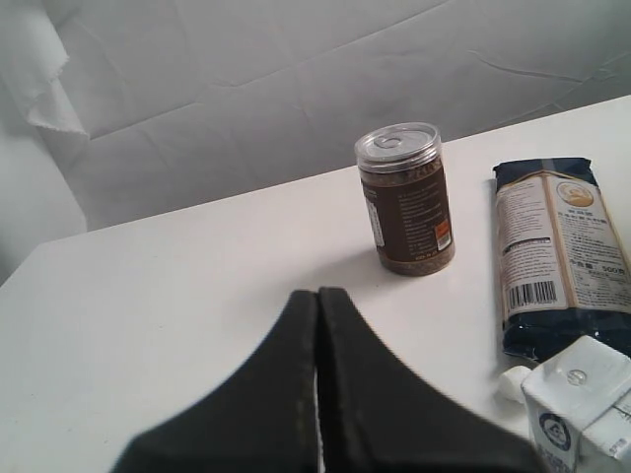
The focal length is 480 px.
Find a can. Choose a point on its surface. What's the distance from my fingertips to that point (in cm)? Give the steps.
Where the fingertips would meet: pixel (320, 343), depth ~ 12.0 cm
Can: pixel (406, 197), depth ~ 37.9 cm
Forward = object depth - fingertip depth = 37.9 - 12.0 = 25.9 cm
Right of the fingertips ~ 7.1 cm
Down from the fingertips ~ -4.5 cm
Straight-line distance = sqrt(forward**2 + right**2 + down**2) = sqrt(25.9**2 + 7.1**2 + (-4.5)**2) = 27.2 cm
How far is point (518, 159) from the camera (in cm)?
55.0
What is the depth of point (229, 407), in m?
0.07
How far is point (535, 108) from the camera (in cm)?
84.2
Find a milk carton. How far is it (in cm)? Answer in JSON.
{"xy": [582, 395], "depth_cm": 20.9}
